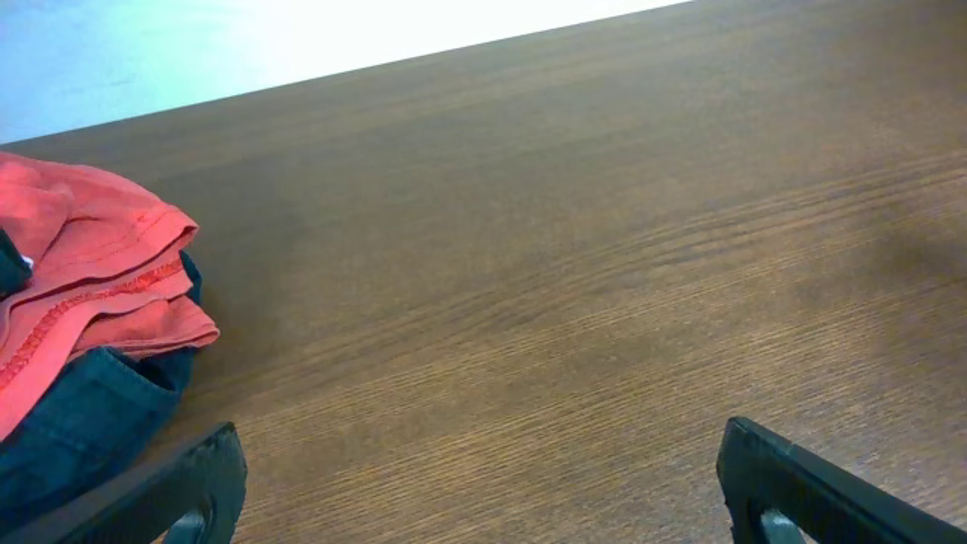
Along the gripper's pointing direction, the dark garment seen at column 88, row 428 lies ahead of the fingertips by 0.08m.
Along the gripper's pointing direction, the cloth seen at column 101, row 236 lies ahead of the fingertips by 0.14m.
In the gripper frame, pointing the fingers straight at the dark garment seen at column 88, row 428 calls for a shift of 0.16m left and 0.07m down.
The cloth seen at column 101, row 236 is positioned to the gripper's left.
